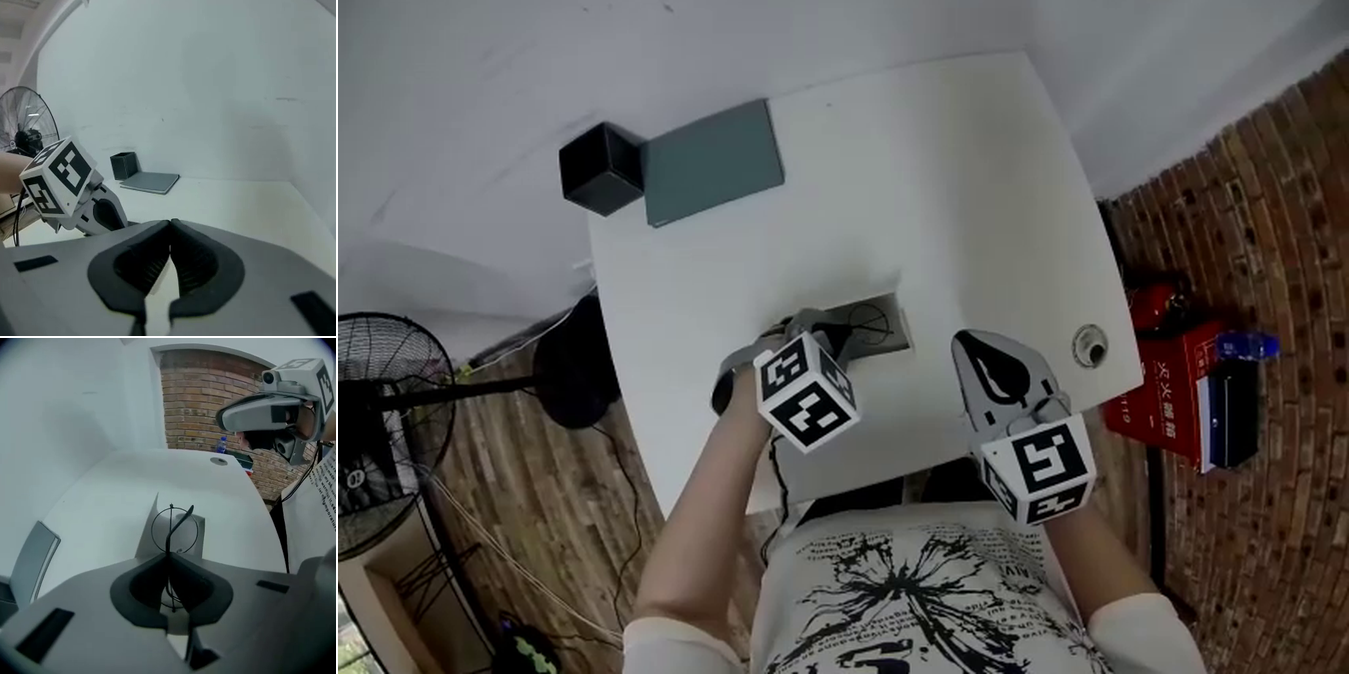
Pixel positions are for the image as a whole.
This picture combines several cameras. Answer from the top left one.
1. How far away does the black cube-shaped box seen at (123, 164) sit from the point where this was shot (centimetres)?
approx. 58.0 centimetres
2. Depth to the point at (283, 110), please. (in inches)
approx. 13.4 inches
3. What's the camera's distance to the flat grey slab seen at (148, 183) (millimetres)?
approx. 547 millimetres
